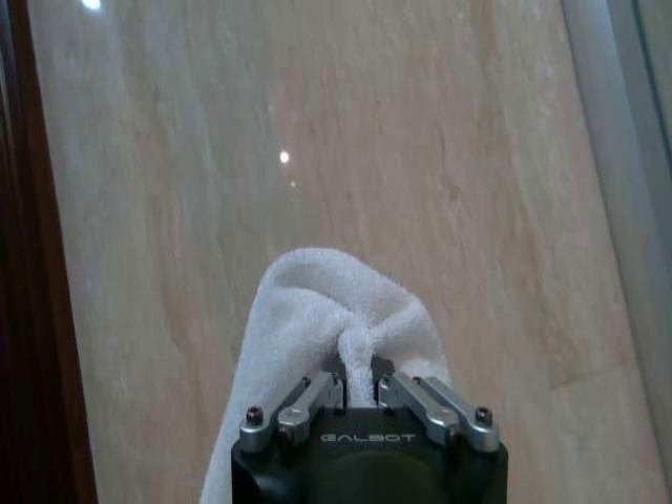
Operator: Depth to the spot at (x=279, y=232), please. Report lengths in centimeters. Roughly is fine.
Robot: 31
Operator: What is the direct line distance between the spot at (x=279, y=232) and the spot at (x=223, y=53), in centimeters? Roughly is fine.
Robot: 14
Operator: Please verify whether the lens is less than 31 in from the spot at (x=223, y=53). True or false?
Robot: True.
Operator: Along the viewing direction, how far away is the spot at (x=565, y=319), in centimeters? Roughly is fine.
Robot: 31
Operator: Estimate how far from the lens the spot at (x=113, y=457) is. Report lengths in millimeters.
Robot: 289
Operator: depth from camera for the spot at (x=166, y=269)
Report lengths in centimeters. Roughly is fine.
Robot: 30
